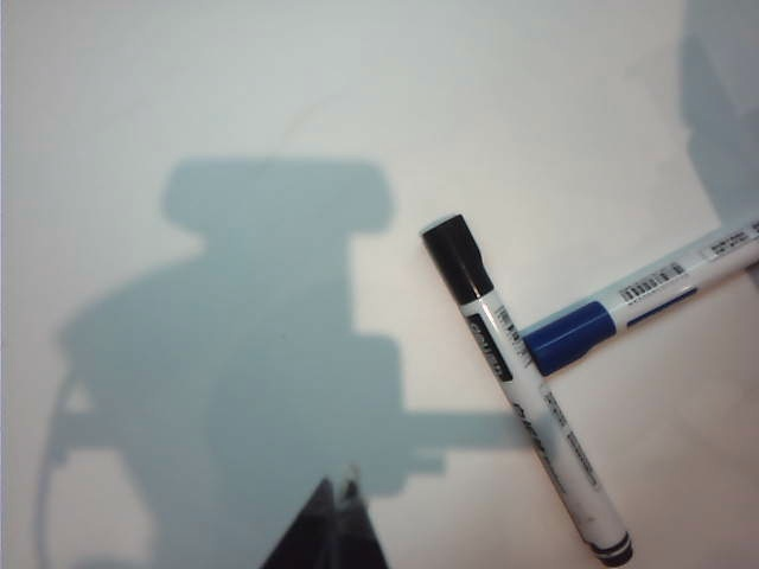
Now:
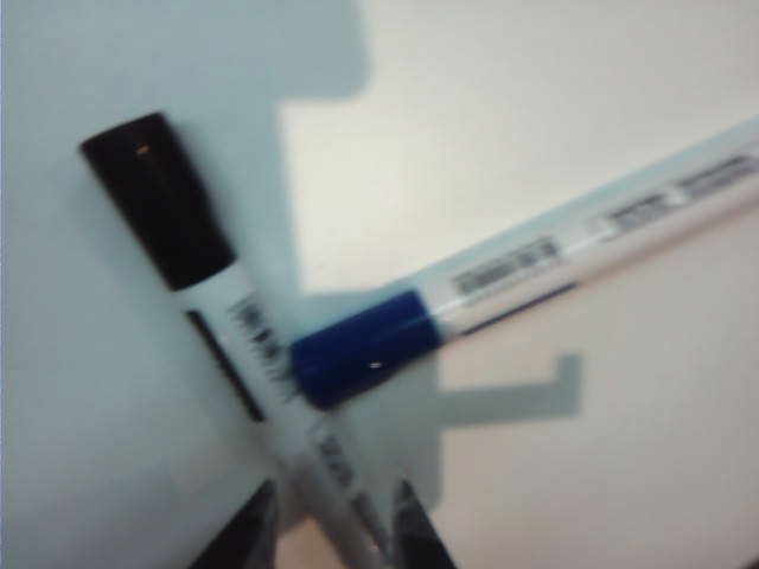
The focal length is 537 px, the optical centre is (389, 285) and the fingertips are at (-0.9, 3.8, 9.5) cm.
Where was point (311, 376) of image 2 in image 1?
[540, 351]
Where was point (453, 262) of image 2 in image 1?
[616, 285]
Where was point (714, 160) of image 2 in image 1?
out of view
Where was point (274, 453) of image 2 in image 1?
[517, 400]
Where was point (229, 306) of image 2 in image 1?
[493, 311]
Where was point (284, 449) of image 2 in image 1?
[523, 397]
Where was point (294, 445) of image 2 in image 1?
[530, 395]
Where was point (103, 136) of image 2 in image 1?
[435, 228]
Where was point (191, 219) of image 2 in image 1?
[473, 266]
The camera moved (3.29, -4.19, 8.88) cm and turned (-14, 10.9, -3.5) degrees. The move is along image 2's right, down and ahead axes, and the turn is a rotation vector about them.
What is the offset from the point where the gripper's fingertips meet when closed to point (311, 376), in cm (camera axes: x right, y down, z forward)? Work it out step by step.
Same point in image 1: (540, 351)
Lens distortion: small
Corrected for the turn = (540, 351) rotated by (14, -10.9, 3.5) degrees = (433, 225)
Disparity in y = 225 - 376 = -151 px
Pixels from centre = 225 - 285 = -60 px
Depth = (focal length * move down - pixels from centre * move ahead) / disparity = (537 * (-4.19) - (-60) * 8.88) / (-151) = (-2250.03 - (-532.8)) / (-151) = -1717.23 / (-151) = 11.4 cm
Right of the camera = (x - centre x) * depth / focal length = (311 - 389) * 11.4 / 537 = -1.7 cm
Down from the camera = (y - centre y) * depth / focal length = (376 - 285) * 11.4 / 537 = 1.9 cm
From the fingertips = (right, down, depth) - fingertips = (-1.7, 1.9, 11.4) - (-0.9, 3.8, 9.5) = (-0.8, -1.9, 1.9) cm
Between the fingers? no
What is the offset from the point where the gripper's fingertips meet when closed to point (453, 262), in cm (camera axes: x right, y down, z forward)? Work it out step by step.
Same point in image 1: (616, 285)
Lens distortion: small
Corrected for the turn = (616, 285) rotated by (14, -10.9, 3.5) degrees = (511, 165)
Disparity in y = 165 - 262 = -97 px
Pixels from centre = 165 - 285 = -120 px
Depth = (focal length * move down - pixels from centre * move ahead) / disparity = (537 * (-4.19) - (-120) * 8.88) / (-97) = (-2250.03 - (-1065.6)) / (-97) = -1184.43 / (-97) = 12.2 cm
Right of the camera = (x - centre x) * depth / focal length = (453 - 389) * 12.2 / 537 = 1.5 cm
Down from the camera = (y - centre y) * depth / focal length = (262 - 285) * 12.2 / 537 = -0.5 cm
From the fingertips = (right, down, depth) - fingertips = (1.5, -0.5, 12.2) - (-0.9, 3.8, 9.5) = (2.4, -4.3, 2.7) cm
Between the fingers? no
